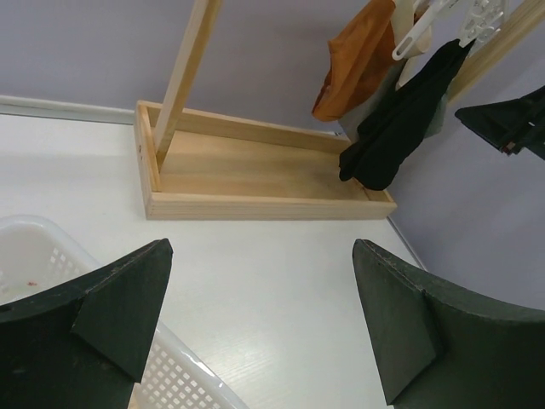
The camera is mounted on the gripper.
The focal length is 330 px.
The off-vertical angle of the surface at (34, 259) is 12 deg.
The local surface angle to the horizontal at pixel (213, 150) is 1 deg.
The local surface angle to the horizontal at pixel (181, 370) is 77 deg.
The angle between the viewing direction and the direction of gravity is 49 deg.
